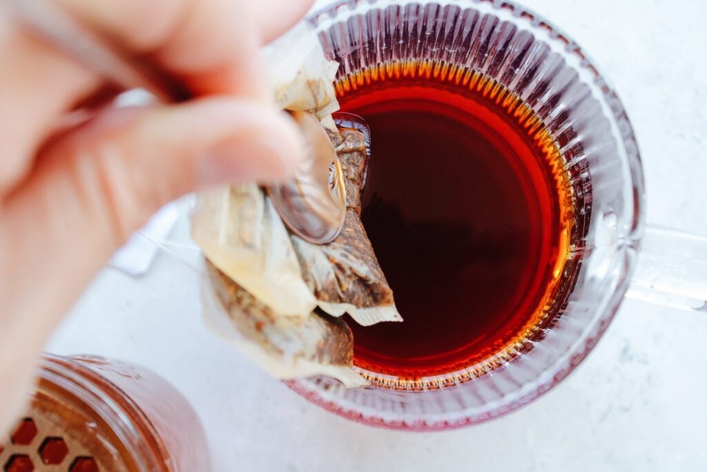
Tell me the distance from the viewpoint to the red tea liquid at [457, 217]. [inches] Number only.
7.4

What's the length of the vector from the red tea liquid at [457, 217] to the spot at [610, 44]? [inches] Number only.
2.3

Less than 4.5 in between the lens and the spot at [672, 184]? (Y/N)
N

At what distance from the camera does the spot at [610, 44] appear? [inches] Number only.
7.8

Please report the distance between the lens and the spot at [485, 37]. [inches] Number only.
6.8

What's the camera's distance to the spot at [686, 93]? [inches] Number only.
7.7

